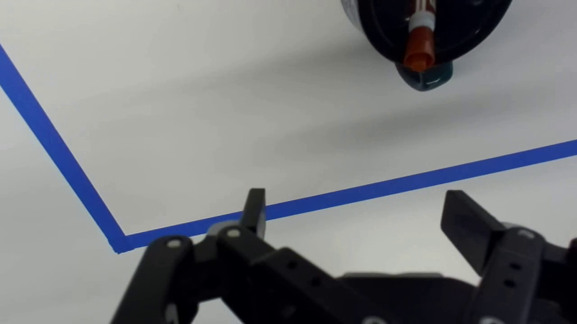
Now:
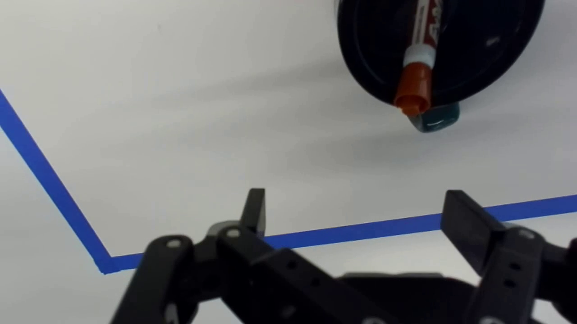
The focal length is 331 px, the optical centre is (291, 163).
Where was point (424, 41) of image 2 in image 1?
[426, 9]
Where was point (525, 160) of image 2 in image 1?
[502, 118]
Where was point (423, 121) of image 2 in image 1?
[423, 80]
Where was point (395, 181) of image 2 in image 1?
[392, 143]
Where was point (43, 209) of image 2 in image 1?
[60, 193]
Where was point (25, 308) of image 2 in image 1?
[38, 297]
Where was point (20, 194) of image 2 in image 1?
[35, 180]
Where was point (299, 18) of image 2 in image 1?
out of view
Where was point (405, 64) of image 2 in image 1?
[411, 29]
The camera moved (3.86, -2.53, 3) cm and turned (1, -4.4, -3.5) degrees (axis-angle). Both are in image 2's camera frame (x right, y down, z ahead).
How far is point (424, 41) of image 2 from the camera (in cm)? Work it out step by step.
Same point in image 1: (426, 9)
Lens distortion: small
Without the rotation = (426, 9) rotated by (-1, 4.4, 3.5) degrees = (465, 20)
Shift in x = 465 − 424 = 41 px
Pixels from centre = 465 − 291 = 174 px
Depth = (focal length × move right − pixels from centre × move ahead) / shift = (331 × 3.86 − 174 × 3) / 41 = (1277.66 − 522) / 41 = 755.66 / 41 = 18.4 cm
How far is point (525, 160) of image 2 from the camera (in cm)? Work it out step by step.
Same point in image 1: (502, 118)
Lens distortion: small
Without the rotation = (502, 118) rotated by (-1, 4.4, 3.5) degrees = (542, 136)
Shift in y = 136 − 160 = -24 px
Pixels from centre = 136 − 163 = -27 px
Depth = (focal length × move down − pixels from centre × move ahead) / shift = (331 × (-2.53) − (-27) × 3) / (-24) = (-837.43 − (-81)) / (-24) = -756.43 / (-24) = 31.5 cm
